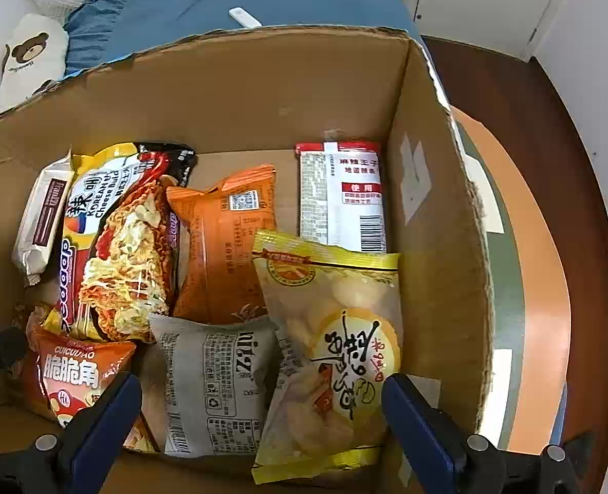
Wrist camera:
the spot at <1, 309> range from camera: 18.0 centimeters.
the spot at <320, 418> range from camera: 12.5 centimeters.
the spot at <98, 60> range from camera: 77.4 centimeters.
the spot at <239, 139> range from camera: 22.4 centimeters.
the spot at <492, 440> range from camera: 14.2 centimeters.
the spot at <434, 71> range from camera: 12.3 centimeters.
